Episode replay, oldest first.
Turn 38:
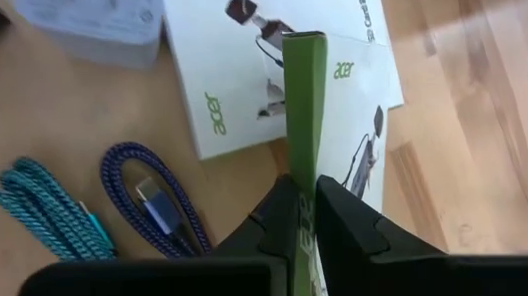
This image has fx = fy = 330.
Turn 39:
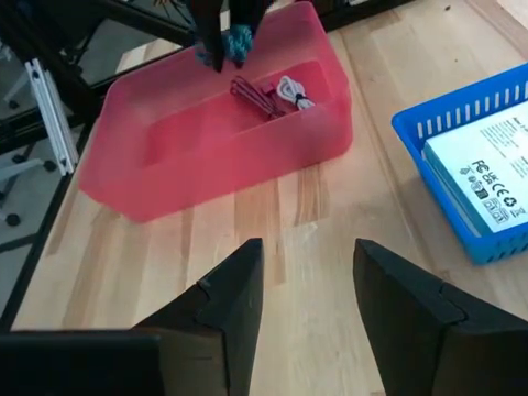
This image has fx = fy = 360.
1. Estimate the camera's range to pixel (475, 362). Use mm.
~50mm.
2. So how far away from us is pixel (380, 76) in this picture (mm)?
~363mm.
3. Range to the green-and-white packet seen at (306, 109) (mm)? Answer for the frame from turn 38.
~92mm.
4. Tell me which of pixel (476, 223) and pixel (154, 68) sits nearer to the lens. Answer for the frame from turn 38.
Pixel (154, 68).
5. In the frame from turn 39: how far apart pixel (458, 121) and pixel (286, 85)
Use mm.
~191mm.
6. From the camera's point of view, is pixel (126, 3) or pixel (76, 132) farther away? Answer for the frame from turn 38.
Pixel (76, 132).
